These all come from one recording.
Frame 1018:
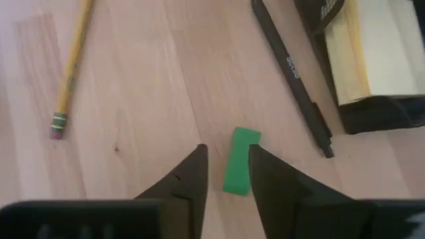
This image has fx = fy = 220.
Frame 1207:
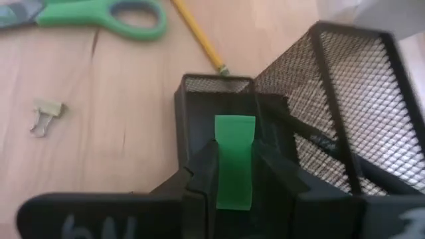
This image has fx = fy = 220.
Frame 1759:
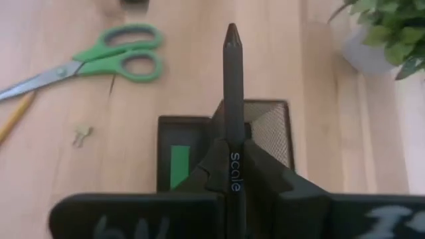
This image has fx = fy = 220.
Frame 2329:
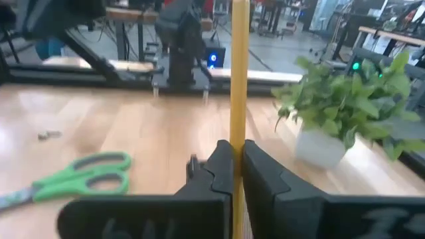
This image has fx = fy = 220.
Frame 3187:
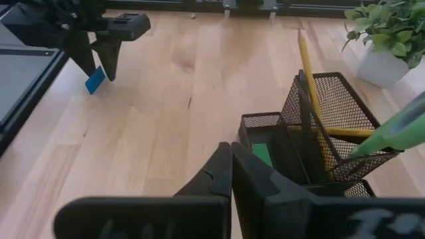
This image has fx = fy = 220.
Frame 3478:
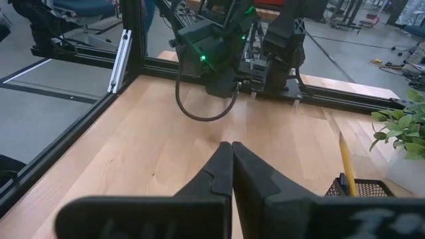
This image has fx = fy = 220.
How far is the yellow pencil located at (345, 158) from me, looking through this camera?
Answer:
About 221mm from the camera.
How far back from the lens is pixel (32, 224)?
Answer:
I'd say 238mm.
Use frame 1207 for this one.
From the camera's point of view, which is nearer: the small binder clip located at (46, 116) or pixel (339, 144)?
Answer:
It's pixel (339, 144).
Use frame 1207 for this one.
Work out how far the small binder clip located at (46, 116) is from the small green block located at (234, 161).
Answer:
Approximately 125mm.
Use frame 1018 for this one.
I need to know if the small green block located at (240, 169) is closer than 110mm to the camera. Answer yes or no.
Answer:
no
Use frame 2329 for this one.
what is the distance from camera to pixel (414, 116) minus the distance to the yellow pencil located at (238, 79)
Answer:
Pixel (414, 116) is farther by 160mm.
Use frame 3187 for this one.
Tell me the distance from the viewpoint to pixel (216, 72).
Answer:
Approximately 377mm.
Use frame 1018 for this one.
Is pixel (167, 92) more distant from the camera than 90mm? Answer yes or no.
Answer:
yes
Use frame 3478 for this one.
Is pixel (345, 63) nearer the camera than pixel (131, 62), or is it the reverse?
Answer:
Pixel (131, 62), it seems.
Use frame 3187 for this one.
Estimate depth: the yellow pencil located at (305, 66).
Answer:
Its depth is about 225mm.
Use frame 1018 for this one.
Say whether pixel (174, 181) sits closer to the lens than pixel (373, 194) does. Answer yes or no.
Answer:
yes
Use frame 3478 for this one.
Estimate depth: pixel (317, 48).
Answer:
3738mm.
